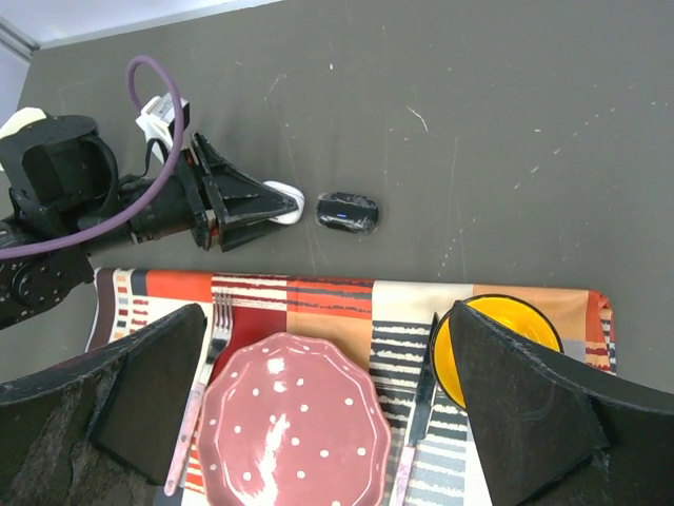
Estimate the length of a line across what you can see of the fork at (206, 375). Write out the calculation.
Real size ≈ 20.1 cm
Edges: (180, 481), (227, 294)
Apparent size = √((227 - 180)² + (481 - 294)²) = 193 px
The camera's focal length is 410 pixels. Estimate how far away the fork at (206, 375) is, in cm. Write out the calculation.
Depth = focal length × real size / apparent size = 410 × 20.1 / 193 = 42.7 cm
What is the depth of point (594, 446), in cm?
6.8
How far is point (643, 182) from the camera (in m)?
0.366
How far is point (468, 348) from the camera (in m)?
0.130
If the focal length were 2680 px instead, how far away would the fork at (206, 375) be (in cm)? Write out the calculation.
Depth = focal length × real size / apparent size = 2680 × 20.1 / 193 = 279.1 cm
